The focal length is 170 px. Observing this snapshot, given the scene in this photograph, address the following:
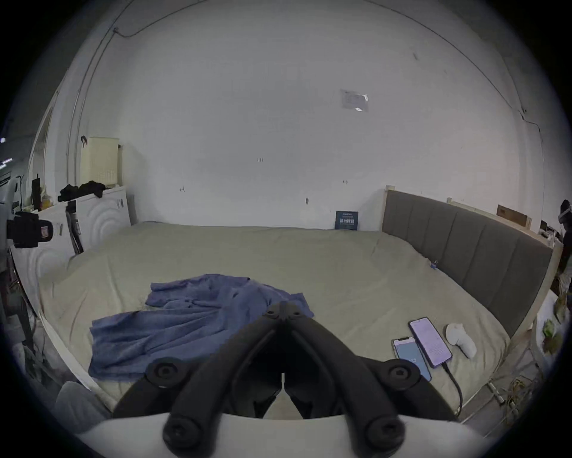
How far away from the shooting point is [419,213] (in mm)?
715

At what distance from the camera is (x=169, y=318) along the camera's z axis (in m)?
0.318

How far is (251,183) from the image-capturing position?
1149 millimetres

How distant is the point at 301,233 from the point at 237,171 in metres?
0.621

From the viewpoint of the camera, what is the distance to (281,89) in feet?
3.079

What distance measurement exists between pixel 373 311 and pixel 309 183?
926mm

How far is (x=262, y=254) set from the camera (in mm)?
749

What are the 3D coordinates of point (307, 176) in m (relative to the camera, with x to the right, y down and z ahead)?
(0.147, -0.371, 1.132)

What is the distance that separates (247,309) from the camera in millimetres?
337

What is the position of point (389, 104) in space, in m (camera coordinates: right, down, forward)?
(0.817, -0.990, 0.933)

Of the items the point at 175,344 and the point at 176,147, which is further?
the point at 176,147

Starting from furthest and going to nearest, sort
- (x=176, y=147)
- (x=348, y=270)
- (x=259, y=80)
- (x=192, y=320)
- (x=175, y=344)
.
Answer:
(x=176, y=147)
(x=259, y=80)
(x=348, y=270)
(x=192, y=320)
(x=175, y=344)

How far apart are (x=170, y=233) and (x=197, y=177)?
1.525 feet

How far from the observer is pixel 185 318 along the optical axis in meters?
0.333

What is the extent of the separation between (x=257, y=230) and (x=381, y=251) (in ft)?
2.454

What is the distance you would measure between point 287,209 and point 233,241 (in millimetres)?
482

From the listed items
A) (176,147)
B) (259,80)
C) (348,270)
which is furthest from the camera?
(176,147)

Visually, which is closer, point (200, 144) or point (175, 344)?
point (175, 344)

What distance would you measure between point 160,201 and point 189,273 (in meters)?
1.036

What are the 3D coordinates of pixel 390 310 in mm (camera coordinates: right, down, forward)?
(307, 239, 400)

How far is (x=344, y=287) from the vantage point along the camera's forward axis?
0.521m

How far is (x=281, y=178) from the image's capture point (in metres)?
1.139

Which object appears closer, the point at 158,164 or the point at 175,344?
the point at 175,344
